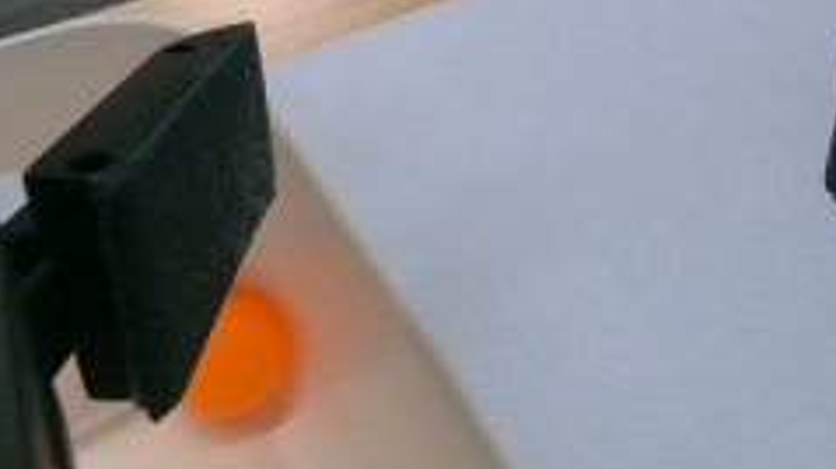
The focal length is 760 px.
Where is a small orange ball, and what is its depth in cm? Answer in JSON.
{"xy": [232, 355], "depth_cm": 25.1}
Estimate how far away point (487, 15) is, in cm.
40.5
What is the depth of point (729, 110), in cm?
37.6
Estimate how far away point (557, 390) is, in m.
0.28
